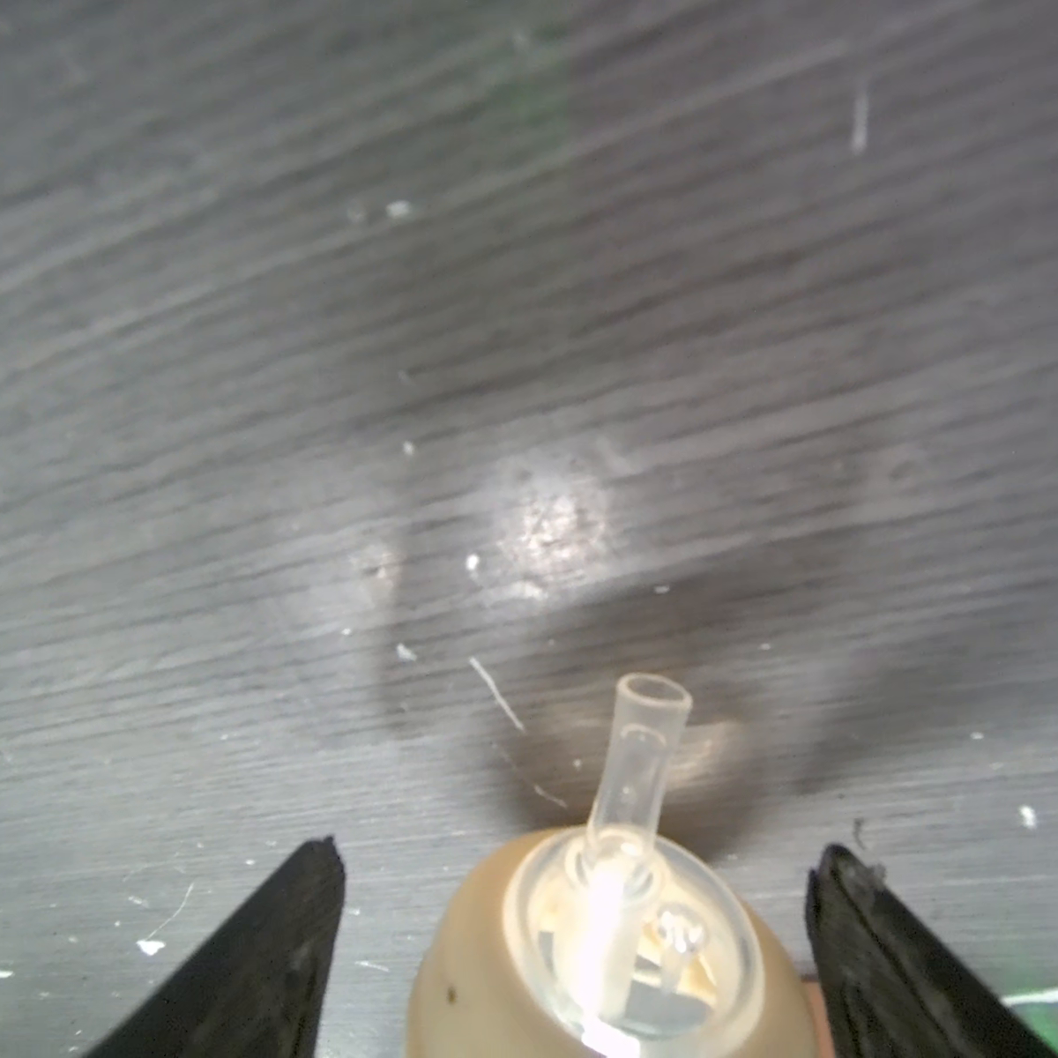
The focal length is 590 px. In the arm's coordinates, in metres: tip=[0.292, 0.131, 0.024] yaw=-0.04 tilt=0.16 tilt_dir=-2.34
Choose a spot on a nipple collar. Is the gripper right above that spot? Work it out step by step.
Nipple collar: at (453, 970)
Going straight down, the gripper lands at: (596, 872)
Error right in the image ~ -0.018 m
Error up in the image ~ 0.000 m
Image right, in the arm's axes = (cos(yaw), sin(yaw)) = (cos(-0.04), sin(-0.04)) = (0.999, -0.040)
Image up, in the arm's axes = (-sin(yaw), cos(yaw)) = (0.040, 0.999)
Move = error right * image right + error up * image up = -0.018 * (0.999, -0.040) + 0.000 * (0.040, 0.999) = (-0.018, 0.001) m
Target = tip + move = (0.292, 0.131) + (-0.018, 0.001) = (0.274, 0.132) m
Distance to move = sqrt((-0.018)**2 + 0.001**2) = 0.018 m
Lined up (within 0.02 m)? 0.018 < 0.02, so yes
